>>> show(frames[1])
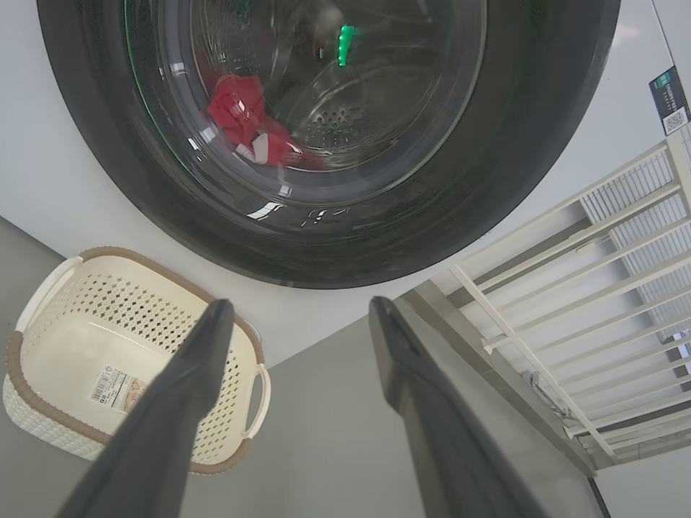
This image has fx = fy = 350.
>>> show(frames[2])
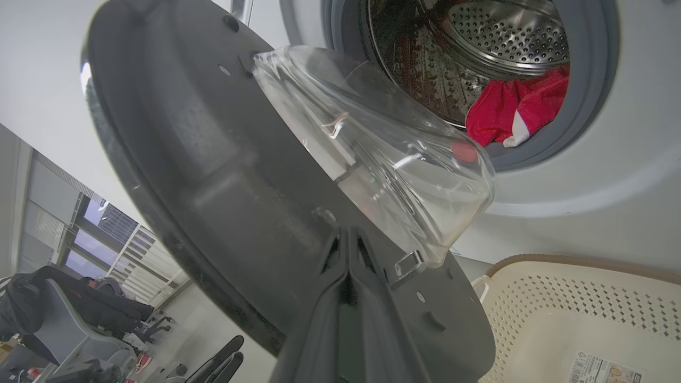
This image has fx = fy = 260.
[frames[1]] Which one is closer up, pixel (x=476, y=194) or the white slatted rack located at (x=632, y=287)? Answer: It's pixel (x=476, y=194).
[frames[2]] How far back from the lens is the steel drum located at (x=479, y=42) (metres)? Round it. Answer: Close to 0.5 m.
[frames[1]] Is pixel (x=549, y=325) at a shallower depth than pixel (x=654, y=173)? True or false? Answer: False
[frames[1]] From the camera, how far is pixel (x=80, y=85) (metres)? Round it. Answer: Depth: 0.3 m.
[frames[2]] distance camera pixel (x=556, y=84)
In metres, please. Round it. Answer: Roughly 0.3 m from the viewpoint.
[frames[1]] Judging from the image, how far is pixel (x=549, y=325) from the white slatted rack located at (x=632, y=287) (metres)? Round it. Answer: Around 0.3 m, point to point.
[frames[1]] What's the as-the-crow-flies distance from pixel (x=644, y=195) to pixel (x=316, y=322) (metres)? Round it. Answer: That's roughly 1.3 m.
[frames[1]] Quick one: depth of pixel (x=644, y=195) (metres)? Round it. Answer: Looks like 1.3 m.
